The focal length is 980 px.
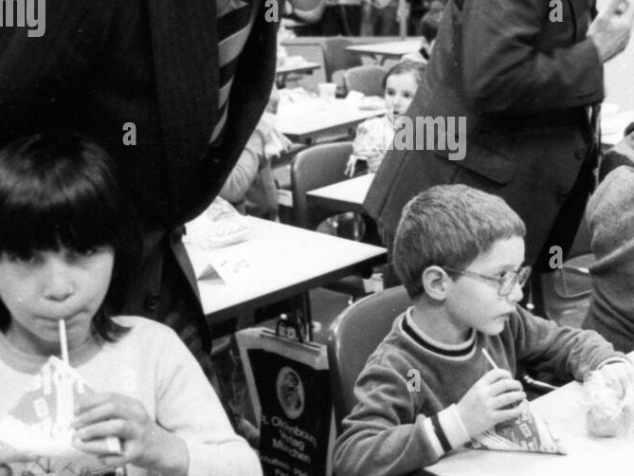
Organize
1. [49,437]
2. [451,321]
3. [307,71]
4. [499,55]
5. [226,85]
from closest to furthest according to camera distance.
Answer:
[49,437] → [226,85] → [451,321] → [499,55] → [307,71]

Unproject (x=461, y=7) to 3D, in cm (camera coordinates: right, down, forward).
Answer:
(29, -46, 193)

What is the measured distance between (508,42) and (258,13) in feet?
3.19

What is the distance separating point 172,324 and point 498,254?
0.62 metres

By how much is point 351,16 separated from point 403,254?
5454mm

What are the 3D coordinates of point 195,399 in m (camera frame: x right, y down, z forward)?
(-0.11, 0.15, 0.93)

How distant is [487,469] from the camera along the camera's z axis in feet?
4.29

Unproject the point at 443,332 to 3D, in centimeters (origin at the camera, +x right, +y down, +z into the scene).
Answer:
(19, 14, 148)

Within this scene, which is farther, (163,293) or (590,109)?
(590,109)

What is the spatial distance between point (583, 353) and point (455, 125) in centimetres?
58

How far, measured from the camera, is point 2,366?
80cm

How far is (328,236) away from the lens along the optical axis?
2459 millimetres

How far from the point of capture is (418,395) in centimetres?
144

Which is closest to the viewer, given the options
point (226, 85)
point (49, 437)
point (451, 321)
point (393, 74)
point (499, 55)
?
point (49, 437)

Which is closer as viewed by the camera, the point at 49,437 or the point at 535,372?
the point at 49,437

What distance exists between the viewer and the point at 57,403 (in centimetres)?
75

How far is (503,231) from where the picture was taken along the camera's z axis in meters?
1.45

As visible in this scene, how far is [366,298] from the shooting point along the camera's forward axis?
1.69 metres

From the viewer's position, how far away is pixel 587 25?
196cm

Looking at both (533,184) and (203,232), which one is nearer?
(533,184)

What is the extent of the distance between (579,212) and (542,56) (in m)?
0.41

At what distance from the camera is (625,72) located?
17.4 ft

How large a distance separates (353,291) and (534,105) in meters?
1.44
